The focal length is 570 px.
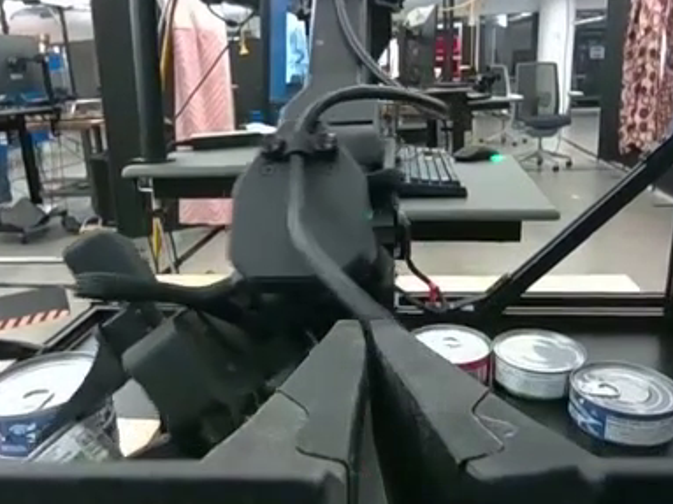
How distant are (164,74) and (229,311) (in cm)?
93.0

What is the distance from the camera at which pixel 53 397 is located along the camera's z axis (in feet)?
1.193

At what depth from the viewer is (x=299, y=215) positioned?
23.3 cm

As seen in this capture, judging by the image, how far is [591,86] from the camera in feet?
16.348

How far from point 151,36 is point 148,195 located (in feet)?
1.002

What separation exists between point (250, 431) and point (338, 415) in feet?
0.035

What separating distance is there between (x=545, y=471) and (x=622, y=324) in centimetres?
70.1

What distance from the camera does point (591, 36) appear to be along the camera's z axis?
15.924ft

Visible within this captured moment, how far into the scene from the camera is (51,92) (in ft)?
13.633

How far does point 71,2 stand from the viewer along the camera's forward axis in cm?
465.1

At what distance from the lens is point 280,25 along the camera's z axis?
3.295 ft

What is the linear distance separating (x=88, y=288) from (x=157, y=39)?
0.894 meters

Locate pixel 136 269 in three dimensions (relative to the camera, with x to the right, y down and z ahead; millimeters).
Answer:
(-110, 10, 309)

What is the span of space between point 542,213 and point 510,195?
0.105 metres

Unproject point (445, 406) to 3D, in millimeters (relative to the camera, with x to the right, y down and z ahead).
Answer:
(13, 19, 71)

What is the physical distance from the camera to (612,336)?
648 mm

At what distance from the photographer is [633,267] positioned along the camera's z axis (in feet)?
9.648

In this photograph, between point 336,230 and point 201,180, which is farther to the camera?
point 201,180

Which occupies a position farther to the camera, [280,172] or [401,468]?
[280,172]

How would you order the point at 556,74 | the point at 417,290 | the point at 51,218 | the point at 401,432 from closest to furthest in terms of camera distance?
the point at 401,432 → the point at 417,290 → the point at 51,218 → the point at 556,74

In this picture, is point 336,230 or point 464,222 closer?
point 336,230

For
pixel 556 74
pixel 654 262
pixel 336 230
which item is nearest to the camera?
pixel 336 230

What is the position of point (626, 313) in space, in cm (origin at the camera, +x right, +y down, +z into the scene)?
(33.4, 7.1, 66.9)
